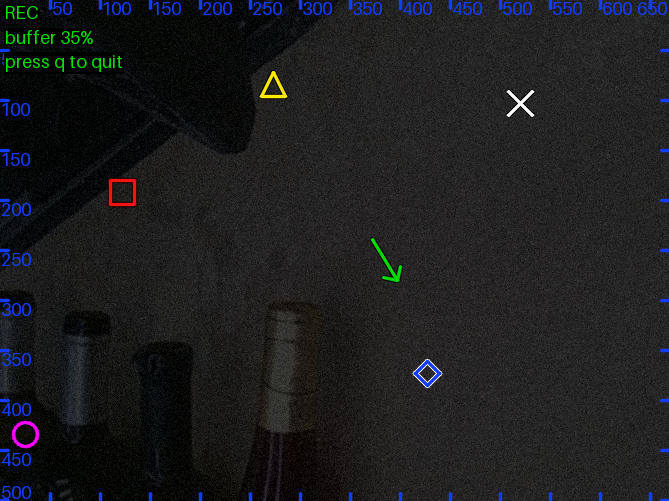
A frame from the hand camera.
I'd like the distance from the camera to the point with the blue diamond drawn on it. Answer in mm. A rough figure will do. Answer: 402
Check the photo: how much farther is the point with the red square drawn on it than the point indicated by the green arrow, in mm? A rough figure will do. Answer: 163
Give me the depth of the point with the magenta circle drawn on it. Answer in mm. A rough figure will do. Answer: 594
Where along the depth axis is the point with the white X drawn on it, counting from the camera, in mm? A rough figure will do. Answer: 357
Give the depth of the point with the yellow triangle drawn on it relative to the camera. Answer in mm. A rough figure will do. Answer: 467
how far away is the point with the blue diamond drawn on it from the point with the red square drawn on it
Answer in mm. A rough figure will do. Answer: 276
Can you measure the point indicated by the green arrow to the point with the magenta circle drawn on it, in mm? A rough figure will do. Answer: 327
